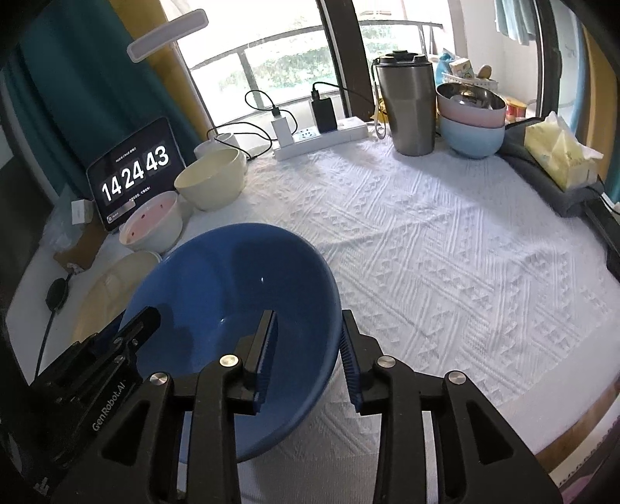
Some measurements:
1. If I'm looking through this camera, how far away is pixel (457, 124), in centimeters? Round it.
It's roughly 26 centimeters from the lens.
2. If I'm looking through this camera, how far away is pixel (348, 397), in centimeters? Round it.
It's roughly 15 centimeters from the lens.
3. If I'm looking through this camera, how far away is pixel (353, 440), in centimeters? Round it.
It's roughly 13 centimeters from the lens.
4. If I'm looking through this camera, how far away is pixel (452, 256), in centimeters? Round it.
It's roughly 20 centimeters from the lens.
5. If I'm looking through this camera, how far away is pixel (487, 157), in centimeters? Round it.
It's roughly 29 centimeters from the lens.
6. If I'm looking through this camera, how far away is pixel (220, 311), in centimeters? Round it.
It's roughly 20 centimeters from the lens.
